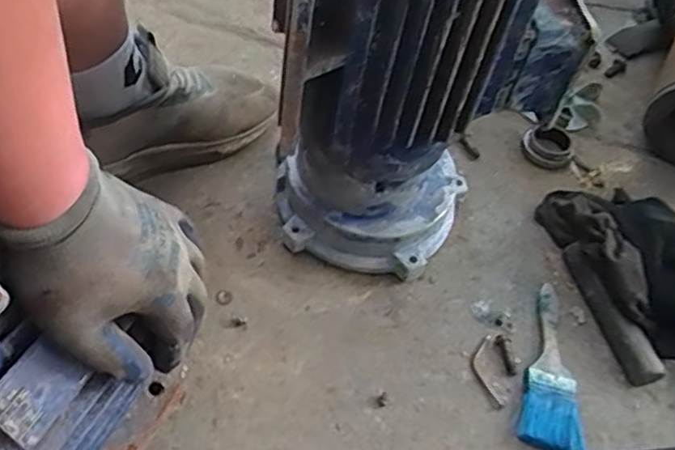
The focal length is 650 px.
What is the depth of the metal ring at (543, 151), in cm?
75.3
